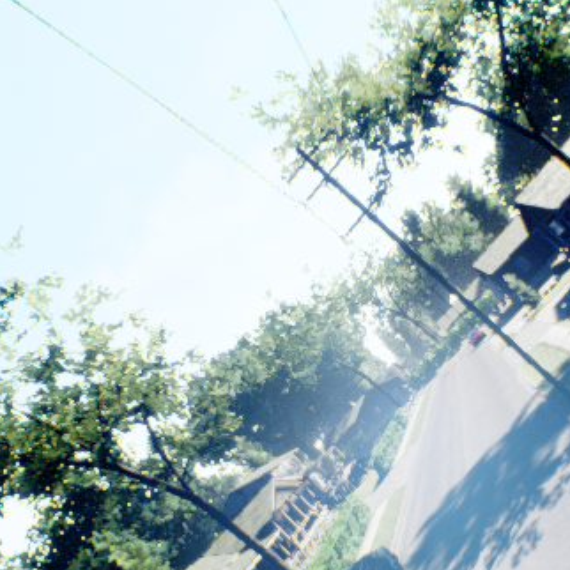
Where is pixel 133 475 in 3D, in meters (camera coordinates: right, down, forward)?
(-7.95, 10.37, 30.70)

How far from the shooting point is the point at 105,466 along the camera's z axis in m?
30.7

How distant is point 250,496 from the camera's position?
70.0 meters

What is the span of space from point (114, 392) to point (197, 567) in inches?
1028

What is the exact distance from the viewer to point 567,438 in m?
14.7

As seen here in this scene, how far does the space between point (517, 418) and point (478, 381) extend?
18.5m

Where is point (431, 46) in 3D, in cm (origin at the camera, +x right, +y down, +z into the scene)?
(724, -1118, 2877)

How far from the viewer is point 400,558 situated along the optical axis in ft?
64.5

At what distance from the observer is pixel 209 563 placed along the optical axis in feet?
153

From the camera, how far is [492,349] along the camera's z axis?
154 ft

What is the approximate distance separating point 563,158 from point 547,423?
13.2 m

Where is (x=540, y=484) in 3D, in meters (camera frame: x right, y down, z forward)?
(6.80, 5.31, 13.61)

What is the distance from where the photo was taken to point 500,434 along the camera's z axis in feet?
70.6

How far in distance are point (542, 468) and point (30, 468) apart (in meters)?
26.6

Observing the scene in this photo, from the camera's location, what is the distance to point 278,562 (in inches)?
1148

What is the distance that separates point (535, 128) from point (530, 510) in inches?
733

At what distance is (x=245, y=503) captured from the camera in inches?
2762

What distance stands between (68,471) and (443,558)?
26.3 metres
